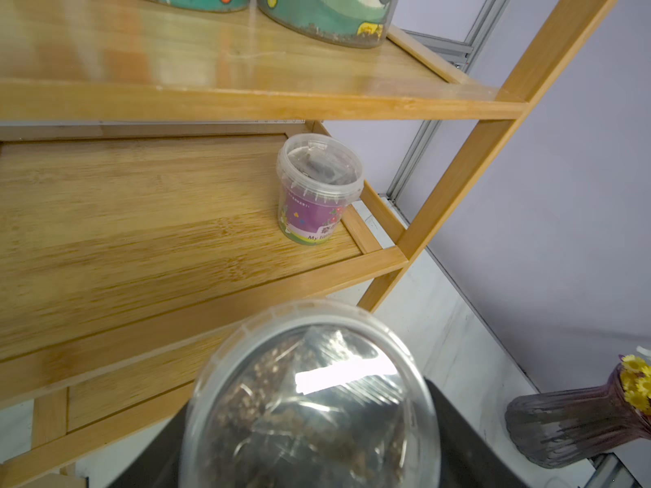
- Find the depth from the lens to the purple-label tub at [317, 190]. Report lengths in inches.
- 7.7 in
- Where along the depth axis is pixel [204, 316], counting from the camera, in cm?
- 17.8 cm
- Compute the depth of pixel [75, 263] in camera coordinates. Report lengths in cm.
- 17.8 cm
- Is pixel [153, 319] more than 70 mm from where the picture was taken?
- yes
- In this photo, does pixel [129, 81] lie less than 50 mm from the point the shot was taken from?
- no
